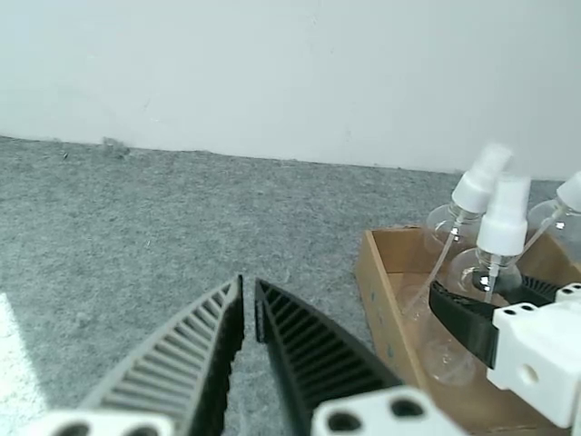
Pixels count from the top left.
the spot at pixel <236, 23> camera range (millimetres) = 383
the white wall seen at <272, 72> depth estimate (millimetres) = 411
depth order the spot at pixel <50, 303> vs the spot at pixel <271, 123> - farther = spot at pixel <271, 123>
